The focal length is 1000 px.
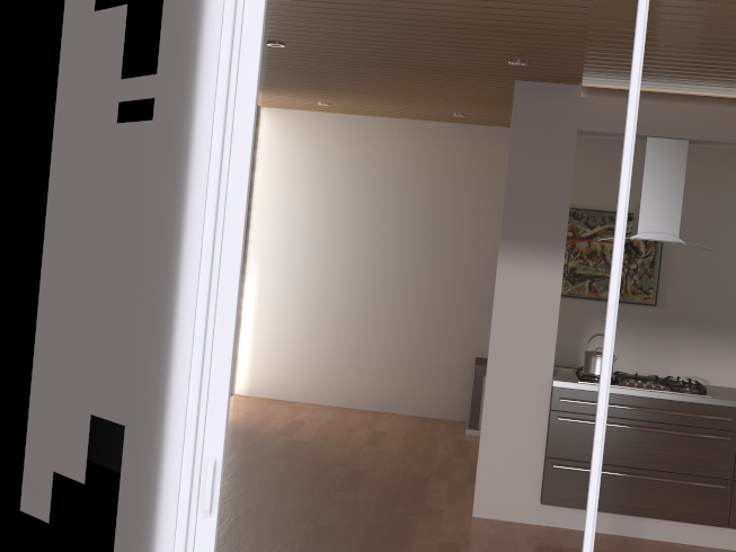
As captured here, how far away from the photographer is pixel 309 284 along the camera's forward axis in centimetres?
928

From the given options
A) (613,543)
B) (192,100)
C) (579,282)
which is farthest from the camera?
(579,282)

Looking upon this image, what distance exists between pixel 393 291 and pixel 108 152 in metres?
6.44

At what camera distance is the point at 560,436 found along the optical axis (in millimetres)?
6060

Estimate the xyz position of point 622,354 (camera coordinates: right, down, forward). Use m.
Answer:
(2.28, 0.70, 8.95)

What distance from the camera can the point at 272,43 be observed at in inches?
217

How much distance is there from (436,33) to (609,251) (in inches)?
181

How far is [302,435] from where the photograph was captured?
26.2ft

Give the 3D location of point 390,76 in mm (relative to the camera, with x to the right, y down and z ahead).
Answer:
(145, -1291, 6405)

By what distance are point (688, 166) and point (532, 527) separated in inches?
161

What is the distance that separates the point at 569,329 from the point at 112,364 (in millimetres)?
6648

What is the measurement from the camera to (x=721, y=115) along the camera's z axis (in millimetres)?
5925

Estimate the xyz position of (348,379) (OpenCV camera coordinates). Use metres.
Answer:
(-0.18, 0.95, 9.28)

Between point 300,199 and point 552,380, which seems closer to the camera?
point 552,380

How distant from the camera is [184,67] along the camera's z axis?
2794 millimetres

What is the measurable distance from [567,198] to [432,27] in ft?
5.95

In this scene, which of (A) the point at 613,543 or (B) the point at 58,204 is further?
(A) the point at 613,543

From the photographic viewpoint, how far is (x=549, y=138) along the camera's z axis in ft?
19.9

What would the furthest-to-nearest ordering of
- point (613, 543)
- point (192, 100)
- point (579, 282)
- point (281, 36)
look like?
1. point (579, 282)
2. point (613, 543)
3. point (281, 36)
4. point (192, 100)

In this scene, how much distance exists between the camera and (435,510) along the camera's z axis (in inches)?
247

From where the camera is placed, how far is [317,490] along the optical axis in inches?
255

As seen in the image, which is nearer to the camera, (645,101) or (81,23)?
(81,23)

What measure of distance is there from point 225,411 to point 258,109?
672cm
